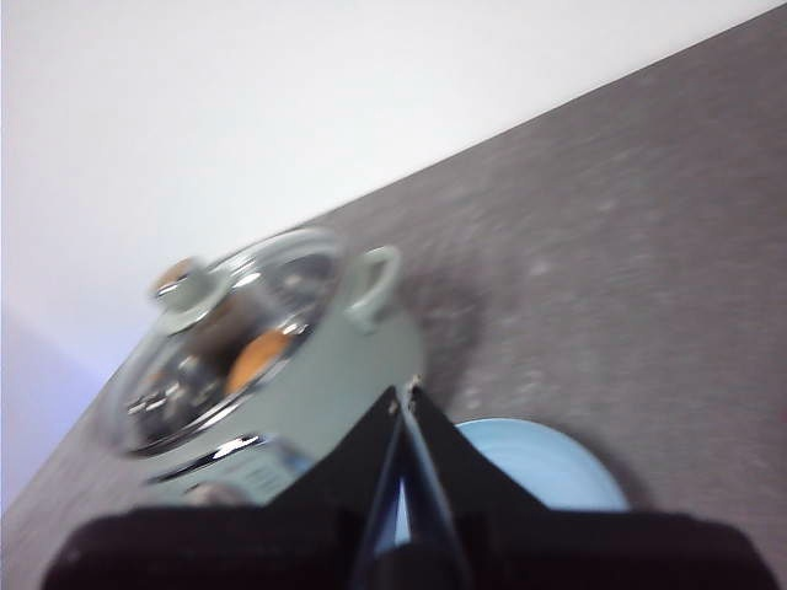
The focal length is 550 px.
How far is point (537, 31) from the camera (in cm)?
67.5
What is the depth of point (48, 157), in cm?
94.9
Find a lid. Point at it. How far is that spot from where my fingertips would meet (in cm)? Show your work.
Where the fingertips would meet: pixel (402, 400), depth ≈ 13.4 cm
Lid: pixel (205, 377), depth ≈ 50.6 cm
Ahead = object depth - fingertip depth = 50.6 - 13.4 = 37.2 cm
Right of the fingertips ≈ -18.0 cm
Down from the fingertips ≈ 5.1 cm
Distance = √(ahead² + right² + down²) = √(37.2² + (-18.0)² + 5.1²) = 41.6 cm
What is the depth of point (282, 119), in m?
0.834
